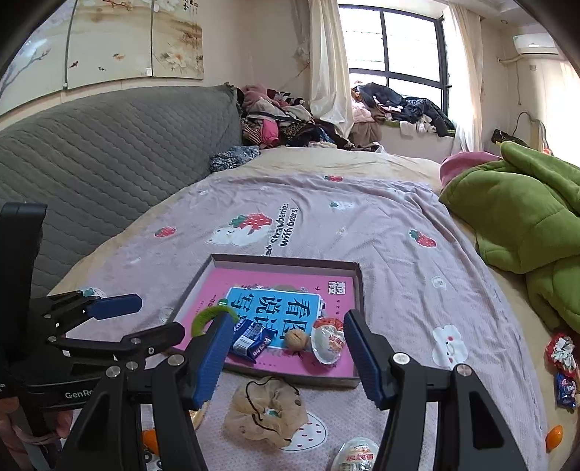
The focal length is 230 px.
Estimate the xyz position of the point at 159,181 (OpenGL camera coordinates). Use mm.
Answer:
(-601, 262, -914)

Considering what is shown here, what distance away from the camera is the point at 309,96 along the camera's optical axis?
2.240m

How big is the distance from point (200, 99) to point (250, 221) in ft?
3.747

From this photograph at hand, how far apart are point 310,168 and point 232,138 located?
0.773 meters

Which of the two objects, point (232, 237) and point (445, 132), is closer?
point (232, 237)

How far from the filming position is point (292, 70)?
213.5 centimetres

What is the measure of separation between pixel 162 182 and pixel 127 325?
31.49 inches

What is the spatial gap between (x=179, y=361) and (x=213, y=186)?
916mm

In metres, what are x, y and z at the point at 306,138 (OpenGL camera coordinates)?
(0.141, 0.829, -1.810)

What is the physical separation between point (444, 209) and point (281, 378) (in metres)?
0.653

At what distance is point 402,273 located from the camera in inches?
16.22

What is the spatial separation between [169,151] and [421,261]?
1138 millimetres

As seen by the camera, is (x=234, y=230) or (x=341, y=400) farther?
(x=234, y=230)

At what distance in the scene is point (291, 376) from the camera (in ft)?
0.789

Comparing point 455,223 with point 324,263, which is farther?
point 455,223

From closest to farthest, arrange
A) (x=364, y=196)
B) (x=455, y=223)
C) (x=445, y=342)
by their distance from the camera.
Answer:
(x=445, y=342) < (x=455, y=223) < (x=364, y=196)

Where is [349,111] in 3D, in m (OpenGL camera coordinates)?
(0.634, 1.345, -2.132)

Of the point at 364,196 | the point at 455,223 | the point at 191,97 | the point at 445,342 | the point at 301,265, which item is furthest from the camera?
the point at 191,97

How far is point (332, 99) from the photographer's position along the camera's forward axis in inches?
80.24

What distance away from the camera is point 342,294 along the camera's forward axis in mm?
382

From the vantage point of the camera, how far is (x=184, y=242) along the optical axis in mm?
556

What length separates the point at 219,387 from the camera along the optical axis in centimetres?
24.5

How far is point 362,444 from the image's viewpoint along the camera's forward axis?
0.475 ft
